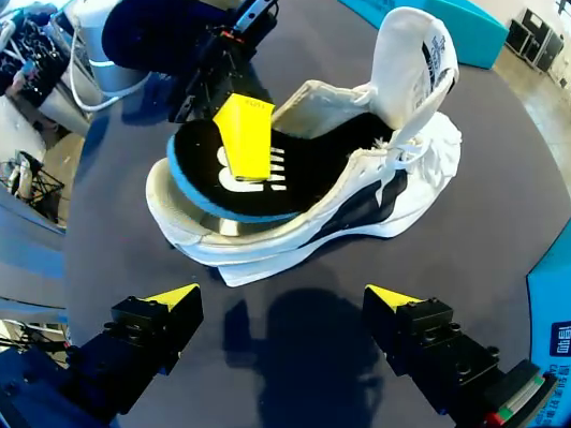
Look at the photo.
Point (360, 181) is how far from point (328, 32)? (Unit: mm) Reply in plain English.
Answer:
It's about 404 mm.
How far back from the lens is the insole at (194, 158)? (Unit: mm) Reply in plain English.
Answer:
Roughly 99 mm.
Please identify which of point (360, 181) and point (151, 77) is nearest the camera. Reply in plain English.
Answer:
Closer: point (360, 181)
